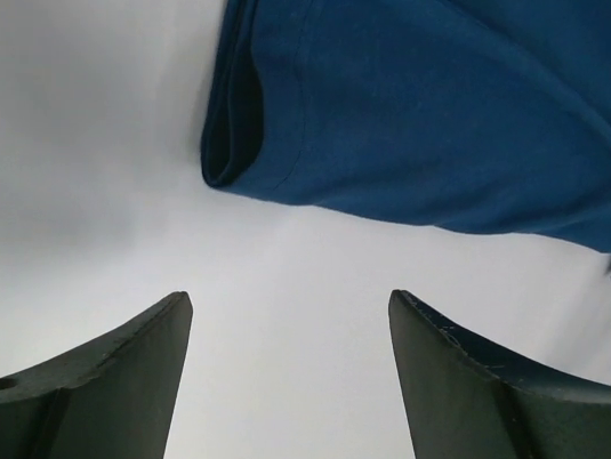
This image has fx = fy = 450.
[request] Compare the depth of the point at (x=525, y=13) and the point at (x=548, y=383). Which is farther?
[reply] the point at (x=525, y=13)
[request] Find the distance between the point at (x=64, y=373) and the camera.
[reply] approximately 7.9cm
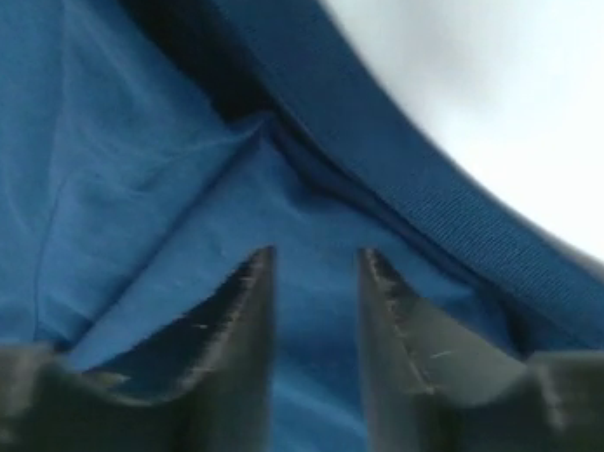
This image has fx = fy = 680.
[request] Compare the depth of the point at (x=582, y=143) and the point at (x=42, y=101). Which is farther?
[reply] the point at (x=42, y=101)
[request] Find the distance between the point at (x=72, y=54) and the camera.
[reply] approximately 18.6cm
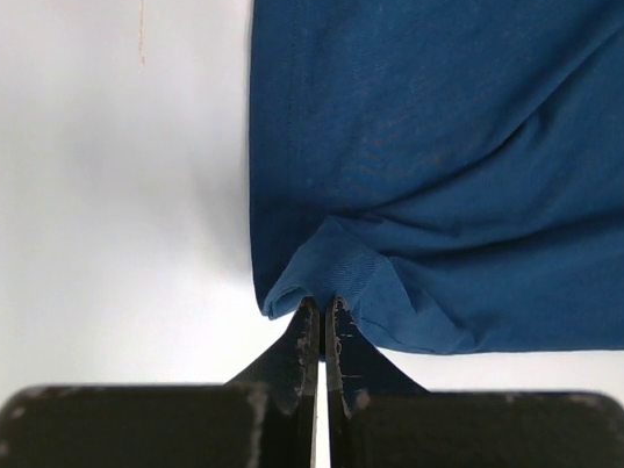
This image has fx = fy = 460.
[request] Compare the depth of the point at (x=61, y=93) and the point at (x=557, y=251). Which is farther?
[reply] the point at (x=557, y=251)
[request] Find the distance between the point at (x=332, y=5) and the camera.
[reply] approximately 20.5cm
